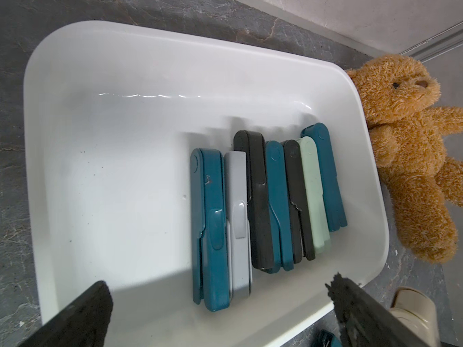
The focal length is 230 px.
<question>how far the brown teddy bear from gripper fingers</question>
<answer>around 40.9 centimetres</answer>
